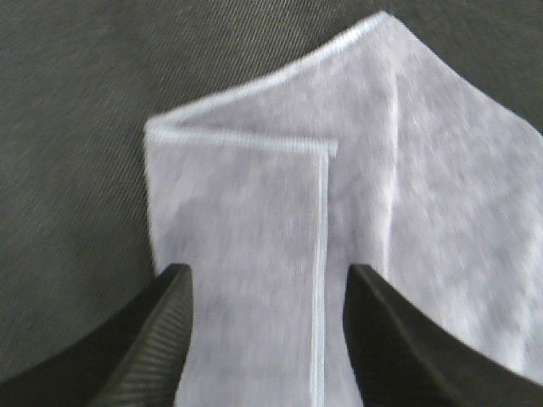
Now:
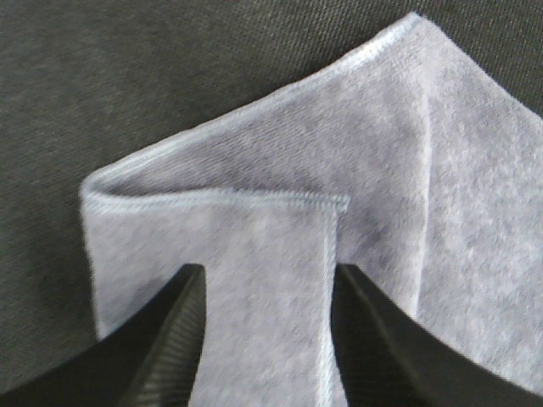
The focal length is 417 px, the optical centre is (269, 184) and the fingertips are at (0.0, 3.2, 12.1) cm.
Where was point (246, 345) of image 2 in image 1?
[259, 256]
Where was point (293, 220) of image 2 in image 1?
[296, 160]
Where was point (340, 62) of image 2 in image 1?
[331, 45]
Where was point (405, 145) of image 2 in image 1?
[379, 106]
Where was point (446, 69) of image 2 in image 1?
[411, 55]
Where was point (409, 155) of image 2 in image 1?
[382, 114]
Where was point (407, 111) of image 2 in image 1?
[380, 81]
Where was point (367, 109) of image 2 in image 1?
[351, 80]
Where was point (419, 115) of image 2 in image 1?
[389, 83]
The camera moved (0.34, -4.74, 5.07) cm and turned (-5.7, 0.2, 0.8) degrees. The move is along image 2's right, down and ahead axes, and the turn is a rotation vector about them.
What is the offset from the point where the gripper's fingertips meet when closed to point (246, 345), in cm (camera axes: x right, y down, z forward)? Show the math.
In image 1: (259, 256)
Lens distortion: small
With the camera's turn undone = (259, 256) rotated by (5.7, -0.2, -0.8) degrees = (258, 214)
Disparity in y = 214 − 345 = -131 px
Pixels from centre = 214 − 184 = 30 px
Depth = (focal length × move down − pixels from centre × move ahead) / disparity = (417 × (-4.74) − 30 × 5.07) / (-131) = (-1976.58 − 152.1) / (-131) = -2128.68 / (-131) = 16.2 cm
Right of the camera = (x − centre x) × depth / focal length = (246 − 269) × 16.2 / 417 = -0.9 cm
Down from the camera = (y − centre y) × depth / focal length = (345 − 184) × 16.2 / 417 = 6.3 cm
Offset = (right, down, depth) − fingertips = (-0.9, 6.3, 16.2) − (0.0, 3.2, 12.1) = (-0.9, 3.1, 4.1) cm
Between the fingers? no
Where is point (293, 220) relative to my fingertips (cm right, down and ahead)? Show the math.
In image 1: (296, 160)
Lens distortion: small
With the camera's turn undone = (296, 160) rotated by (5.7, -0.2, -0.8) degrees = (294, 118)
Disparity in y = 118 − 220 = -102 px
Pixels from centre = 118 − 184 = -66 px
Depth = (focal length × move down − pixels from centre × move ahead) / disparity = (417 × (-4.74) − (-66) × 5.07) / (-102) = (-1976.58 − (-334.62)) / (-102) = -1641.96 / (-102) = 16.1 cm
Right of the camera = (x − centre x) × depth / focal length = (293 − 269) × 16.1 / 417 = 0.9 cm
Down from the camera = (y − centre y) × depth / focal length = (220 − 184) × 16.1 / 417 = 1.4 cm
Offset = (right, down, depth) − fingertips = (0.9, 1.4, 16.1) − (0.0, 3.2, 12.1) = (0.9, -1.8, 4.0) cm
Between the fingers? no
